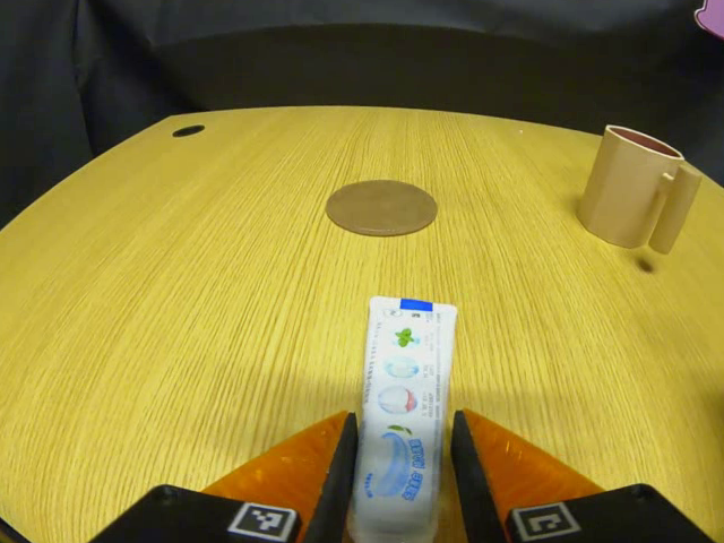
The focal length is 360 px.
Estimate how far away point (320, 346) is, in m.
0.174
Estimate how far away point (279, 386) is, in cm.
15.4
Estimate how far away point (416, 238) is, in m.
0.256
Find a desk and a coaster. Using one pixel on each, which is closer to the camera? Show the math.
Desk: pixel (143, 311), depth ≈ 17.4 cm
Coaster: pixel (381, 207), depth ≈ 28.5 cm
Comparison: 17.4 < 28.5
Closer to the camera: desk
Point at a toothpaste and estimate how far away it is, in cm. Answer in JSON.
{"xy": [399, 424], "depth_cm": 12.3}
